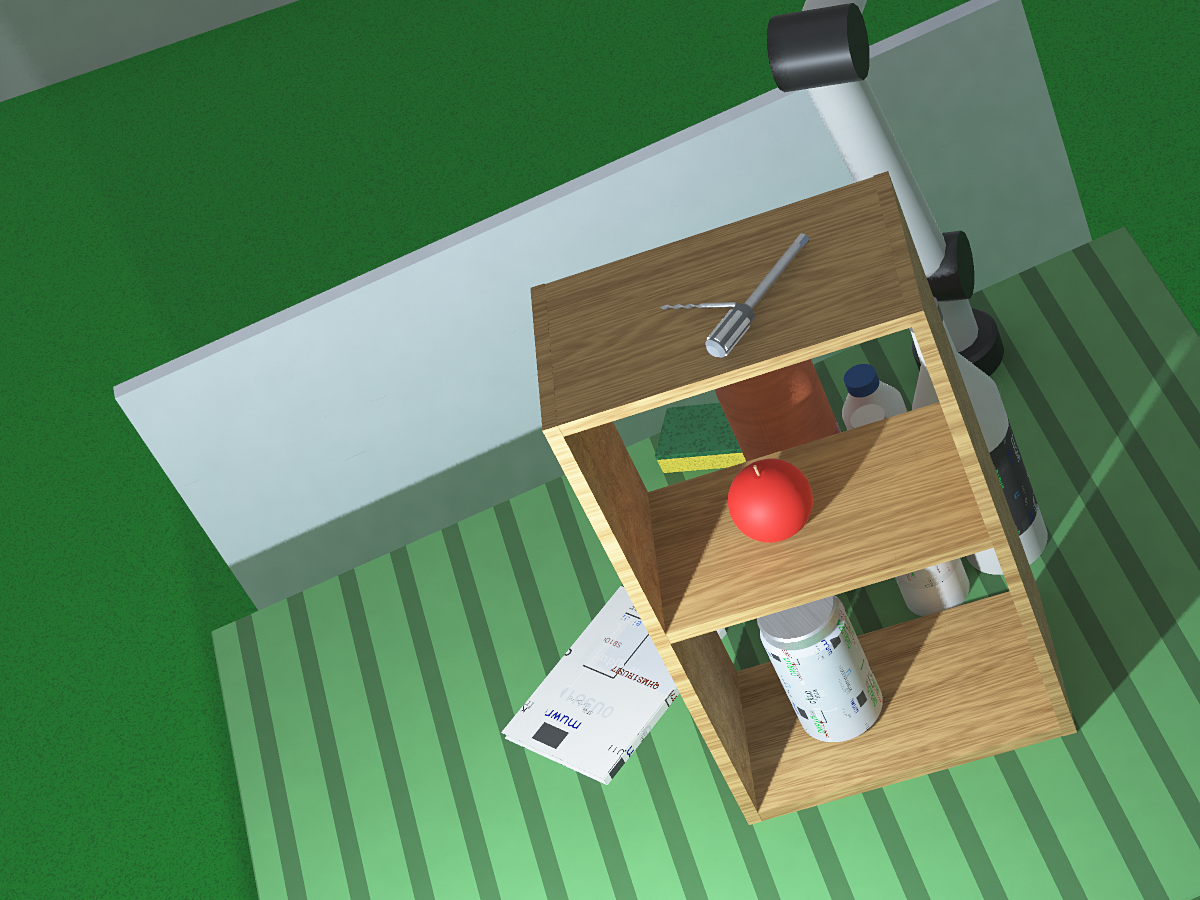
> Tell me whether the sponge located at (x=697, y=439) is closer to the camera than the jar located at (x=822, y=669). Return a boolean.
false
> Please tell me the depth of the screwdriver located at (x=745, y=310) as seen from the camera. Answer in m. Use a full sentence.
The camera sees the screwdriver located at (x=745, y=310) at a depth of 1.90 m.
> Looking at this photo, would you say the spot at (x=946, y=443) is nearer to the camera than the spot at (x=982, y=276)? Return a boolean.
true
> i need the depth for the spot at (x=773, y=771)
Answer in m. Use a full sentence.
The spot at (x=773, y=771) is at a depth of 2.26 m.
> So how far away from us is the spot at (x=951, y=249) in this picture, in m? Use a full sentence.
The distance between the lens and the spot at (x=951, y=249) is 2.42 m.
